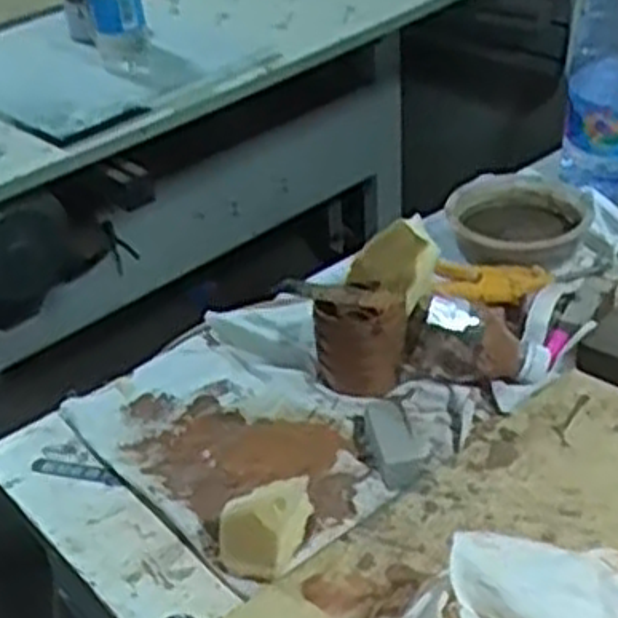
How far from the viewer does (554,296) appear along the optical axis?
2.754 feet

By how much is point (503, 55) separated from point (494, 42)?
0.170 feet

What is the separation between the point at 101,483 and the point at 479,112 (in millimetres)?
1434

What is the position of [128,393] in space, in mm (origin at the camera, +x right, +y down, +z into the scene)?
(-139, 65, 786)

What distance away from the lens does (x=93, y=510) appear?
69.9 centimetres

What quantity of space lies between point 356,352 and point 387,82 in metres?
1.263

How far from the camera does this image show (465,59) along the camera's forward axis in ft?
6.162

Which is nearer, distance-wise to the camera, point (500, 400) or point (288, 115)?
point (500, 400)

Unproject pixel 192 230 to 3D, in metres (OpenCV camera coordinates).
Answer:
(-0.192, -0.128, 1.702)

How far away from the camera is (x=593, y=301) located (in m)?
0.848

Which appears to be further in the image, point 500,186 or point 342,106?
point 342,106

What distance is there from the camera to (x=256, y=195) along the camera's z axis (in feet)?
5.916

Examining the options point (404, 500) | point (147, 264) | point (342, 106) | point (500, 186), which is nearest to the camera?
point (404, 500)

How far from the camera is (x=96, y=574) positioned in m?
0.654

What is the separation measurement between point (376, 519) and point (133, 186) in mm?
641

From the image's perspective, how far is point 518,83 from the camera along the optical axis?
1.956 meters

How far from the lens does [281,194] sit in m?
1.862

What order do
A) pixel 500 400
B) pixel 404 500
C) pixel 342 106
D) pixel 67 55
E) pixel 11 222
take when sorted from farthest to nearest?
pixel 342 106 → pixel 67 55 → pixel 11 222 → pixel 500 400 → pixel 404 500

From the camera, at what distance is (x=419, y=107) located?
1974 millimetres

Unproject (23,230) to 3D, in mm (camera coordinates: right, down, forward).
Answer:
(-306, -84, 1100)

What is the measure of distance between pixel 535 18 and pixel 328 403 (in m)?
1.122

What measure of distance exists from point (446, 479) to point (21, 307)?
706 mm

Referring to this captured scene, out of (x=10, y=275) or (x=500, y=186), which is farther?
(x=10, y=275)
